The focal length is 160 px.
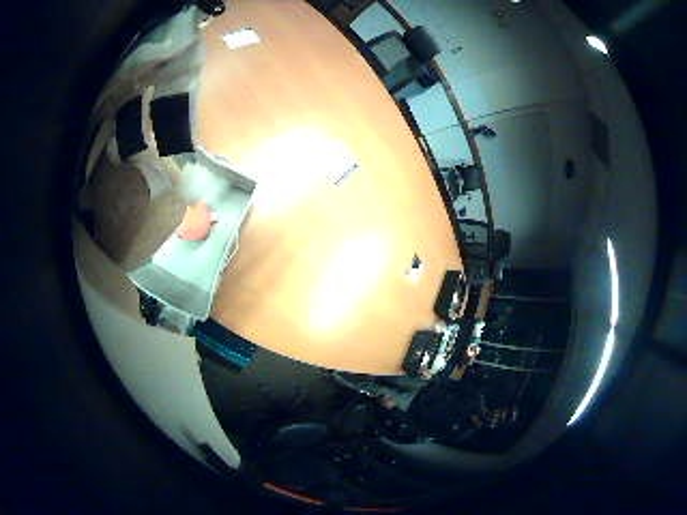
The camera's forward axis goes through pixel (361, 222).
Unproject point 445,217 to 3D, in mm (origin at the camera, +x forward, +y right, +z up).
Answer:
(1348, 751, 14)

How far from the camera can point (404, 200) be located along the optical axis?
931 millimetres

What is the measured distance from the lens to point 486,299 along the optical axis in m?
2.658

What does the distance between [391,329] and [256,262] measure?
813mm

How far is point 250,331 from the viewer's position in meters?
0.376

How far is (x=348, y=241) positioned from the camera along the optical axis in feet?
2.148

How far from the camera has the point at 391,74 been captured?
1.782 metres

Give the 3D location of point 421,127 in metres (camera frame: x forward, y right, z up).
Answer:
(2.458, 1.037, 1.601)

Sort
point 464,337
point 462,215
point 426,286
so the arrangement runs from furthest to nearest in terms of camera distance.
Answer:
point 462,215, point 464,337, point 426,286

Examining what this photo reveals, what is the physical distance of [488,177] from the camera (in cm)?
232.5

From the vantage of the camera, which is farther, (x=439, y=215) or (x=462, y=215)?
(x=462, y=215)

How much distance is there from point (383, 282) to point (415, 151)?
35.37 inches

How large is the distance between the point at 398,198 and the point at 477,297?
402.5cm

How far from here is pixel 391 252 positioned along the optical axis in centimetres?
83.3

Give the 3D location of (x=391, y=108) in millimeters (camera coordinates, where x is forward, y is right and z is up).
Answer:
(920, 195, 737)

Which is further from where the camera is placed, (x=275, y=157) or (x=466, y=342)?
(x=466, y=342)

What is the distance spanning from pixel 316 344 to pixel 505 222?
3864 millimetres

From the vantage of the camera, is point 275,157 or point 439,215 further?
point 439,215

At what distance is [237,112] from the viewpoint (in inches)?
14.73

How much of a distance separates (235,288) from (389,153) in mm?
934

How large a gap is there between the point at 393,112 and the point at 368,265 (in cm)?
96.1

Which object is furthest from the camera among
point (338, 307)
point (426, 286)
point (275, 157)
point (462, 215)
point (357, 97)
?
point (462, 215)

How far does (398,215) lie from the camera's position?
882mm
